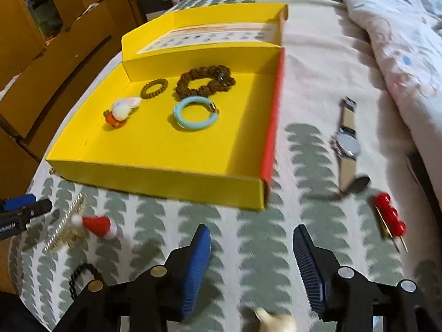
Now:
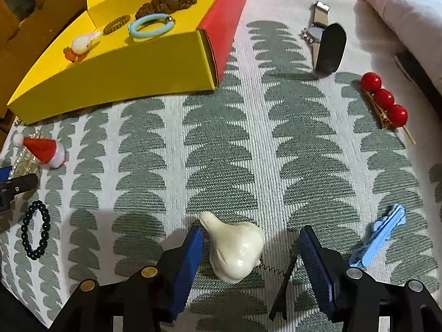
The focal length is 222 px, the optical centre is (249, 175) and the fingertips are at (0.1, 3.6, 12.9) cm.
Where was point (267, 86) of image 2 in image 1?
[303, 207]
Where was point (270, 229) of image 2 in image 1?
[298, 316]
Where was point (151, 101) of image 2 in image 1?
[207, 208]
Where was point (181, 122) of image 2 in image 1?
[236, 233]
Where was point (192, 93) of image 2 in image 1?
[244, 208]
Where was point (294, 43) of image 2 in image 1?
[325, 155]
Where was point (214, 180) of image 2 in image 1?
[260, 281]
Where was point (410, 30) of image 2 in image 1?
[424, 139]
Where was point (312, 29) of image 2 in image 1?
[341, 136]
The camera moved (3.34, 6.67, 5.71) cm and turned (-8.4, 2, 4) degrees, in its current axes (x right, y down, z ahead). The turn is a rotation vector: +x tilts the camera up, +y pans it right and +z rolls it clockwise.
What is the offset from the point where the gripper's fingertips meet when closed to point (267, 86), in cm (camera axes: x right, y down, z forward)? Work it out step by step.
Match in image 1: (303, 207)
Lens distortion: too large to triangulate
Estimated depth ≈ 16.6 cm
Right of the camera ≈ 1.4 cm
Down from the camera ≈ -7.0 cm
Offset = (right, down, depth) − fingertips = (1.4, -7.0, 16.6) − (0.1, 3.6, 12.9) = (1.3, -10.6, 3.7) cm
Between the fingers? no
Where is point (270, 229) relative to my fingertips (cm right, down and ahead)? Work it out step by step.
Match in image 1: (298, 316)
Lens distortion: too large to triangulate
Estimated depth ≈ 13.0 cm
Right of the camera = (x − centre x) × depth / focal length = (270 − 249) × 13.0 / 222 = 1.2 cm
Down from the camera = (y − centre y) × depth / focal length = (229 − 175) × 13.0 / 222 = 3.2 cm
Offset = (right, down, depth) − fingertips = (1.2, 3.2, 13.0) − (0.1, 3.6, 12.9) = (1.1, -0.4, 0.1) cm
Between the fingers? yes
